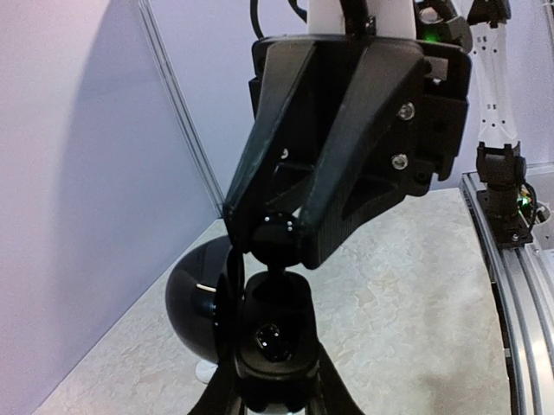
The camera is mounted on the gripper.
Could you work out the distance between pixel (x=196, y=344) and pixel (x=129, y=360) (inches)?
19.6
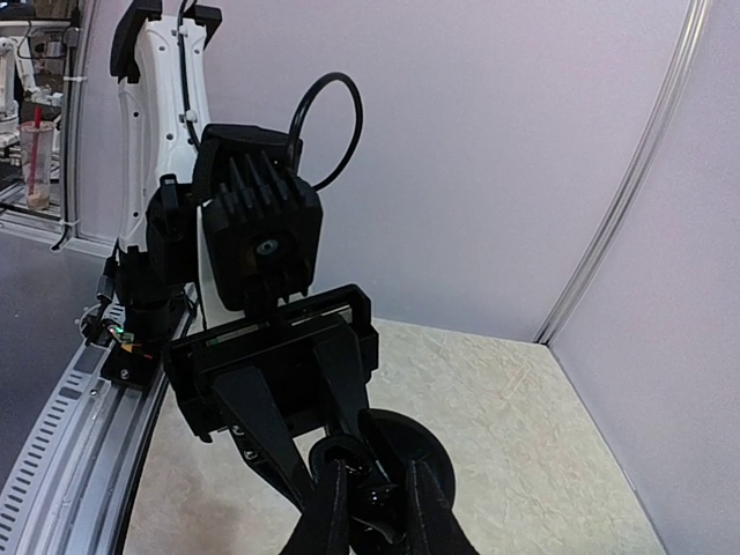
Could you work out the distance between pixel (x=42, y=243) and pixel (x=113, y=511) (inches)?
20.9
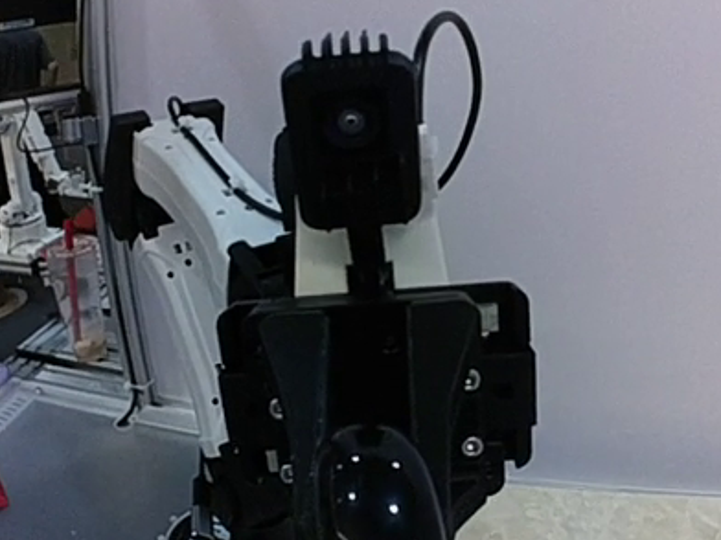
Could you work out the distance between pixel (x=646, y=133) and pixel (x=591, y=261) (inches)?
5.6
